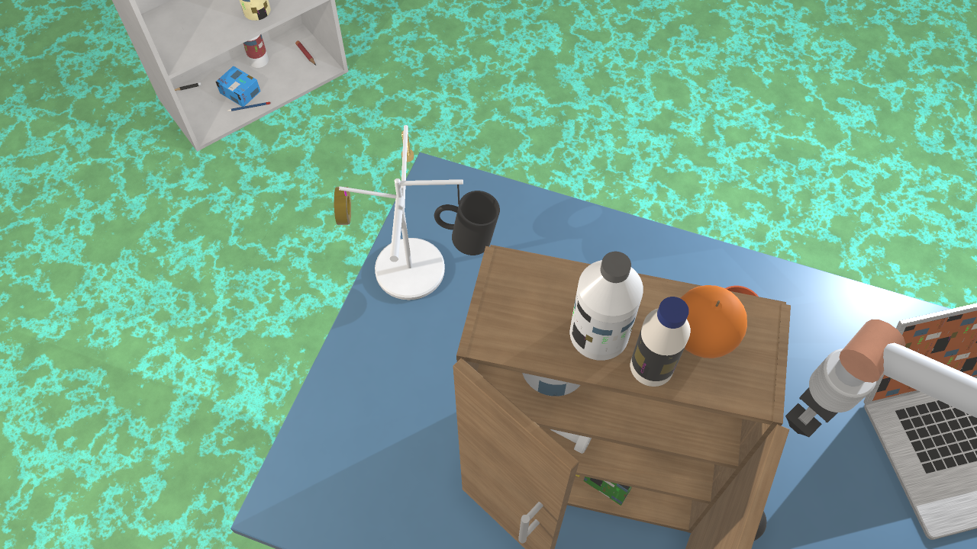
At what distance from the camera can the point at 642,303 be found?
3.511 feet

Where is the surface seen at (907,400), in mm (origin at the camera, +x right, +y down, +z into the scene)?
(708, 213, 1519)

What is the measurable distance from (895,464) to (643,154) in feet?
4.441

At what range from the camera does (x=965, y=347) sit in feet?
4.765

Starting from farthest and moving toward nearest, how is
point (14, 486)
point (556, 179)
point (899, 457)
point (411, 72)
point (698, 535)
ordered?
point (411, 72) → point (556, 179) → point (14, 486) → point (899, 457) → point (698, 535)

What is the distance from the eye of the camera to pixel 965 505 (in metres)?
1.430

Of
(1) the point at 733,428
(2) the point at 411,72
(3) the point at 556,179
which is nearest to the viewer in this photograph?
(1) the point at 733,428

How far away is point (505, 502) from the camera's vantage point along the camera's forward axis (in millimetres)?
1292

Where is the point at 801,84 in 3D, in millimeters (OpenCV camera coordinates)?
(960, -585, 2763)

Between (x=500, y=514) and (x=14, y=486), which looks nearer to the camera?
(x=500, y=514)

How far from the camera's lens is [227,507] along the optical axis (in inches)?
82.92

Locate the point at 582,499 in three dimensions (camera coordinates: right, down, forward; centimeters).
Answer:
(15.0, 35.8, 143.5)

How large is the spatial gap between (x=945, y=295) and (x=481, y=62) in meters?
1.489

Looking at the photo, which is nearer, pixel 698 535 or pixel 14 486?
pixel 698 535

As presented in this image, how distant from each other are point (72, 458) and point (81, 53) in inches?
52.68

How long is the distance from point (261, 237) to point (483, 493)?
1.352 meters

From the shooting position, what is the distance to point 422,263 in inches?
64.89

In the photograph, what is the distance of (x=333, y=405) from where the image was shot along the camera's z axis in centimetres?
152.4

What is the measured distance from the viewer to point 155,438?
7.186 feet

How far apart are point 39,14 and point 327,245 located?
1.331 m

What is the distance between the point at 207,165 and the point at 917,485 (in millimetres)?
2004

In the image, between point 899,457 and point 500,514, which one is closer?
point 500,514

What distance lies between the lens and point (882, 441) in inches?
58.51
